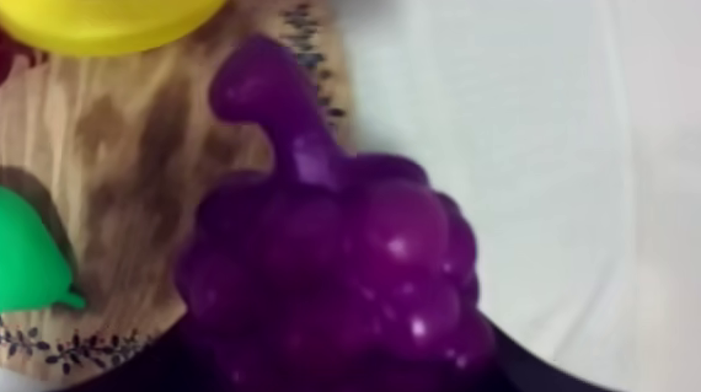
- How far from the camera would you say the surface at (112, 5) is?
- about 0.193 m
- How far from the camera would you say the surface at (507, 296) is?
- about 0.330 m
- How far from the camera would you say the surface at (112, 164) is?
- about 0.233 m
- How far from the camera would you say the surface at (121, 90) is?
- about 0.229 m
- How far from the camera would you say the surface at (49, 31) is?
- about 0.184 m
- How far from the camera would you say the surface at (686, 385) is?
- about 0.358 m
